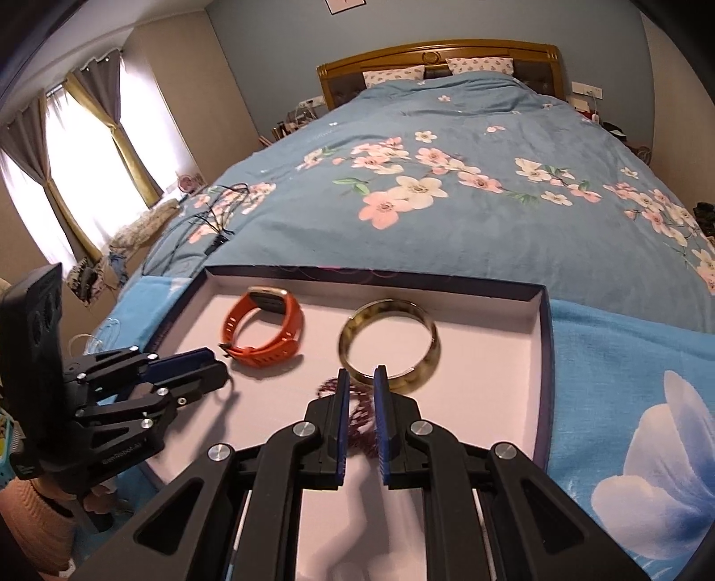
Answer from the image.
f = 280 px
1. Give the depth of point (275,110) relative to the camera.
79.7in
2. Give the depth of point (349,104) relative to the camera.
54.4in
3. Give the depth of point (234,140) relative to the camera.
81.6in
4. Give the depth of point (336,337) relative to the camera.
7.3in
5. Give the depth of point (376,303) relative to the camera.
7.2in
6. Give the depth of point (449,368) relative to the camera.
5.9in
